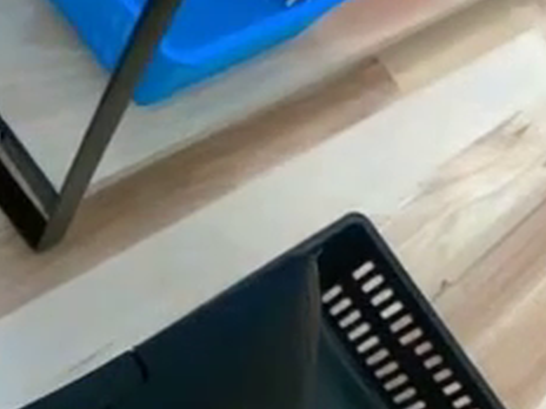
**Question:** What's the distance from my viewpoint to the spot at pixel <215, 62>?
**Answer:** 28.5 centimeters from the camera.

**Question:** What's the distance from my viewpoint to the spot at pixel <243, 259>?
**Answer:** 35.8 centimeters from the camera.

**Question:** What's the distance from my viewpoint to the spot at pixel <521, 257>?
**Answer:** 42.3 centimeters from the camera.

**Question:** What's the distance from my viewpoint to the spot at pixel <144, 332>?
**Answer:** 32.8 centimeters from the camera.

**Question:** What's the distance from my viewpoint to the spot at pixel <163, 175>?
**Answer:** 36.0 centimeters from the camera.

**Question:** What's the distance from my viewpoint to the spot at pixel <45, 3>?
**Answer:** 32.2 centimeters from the camera.

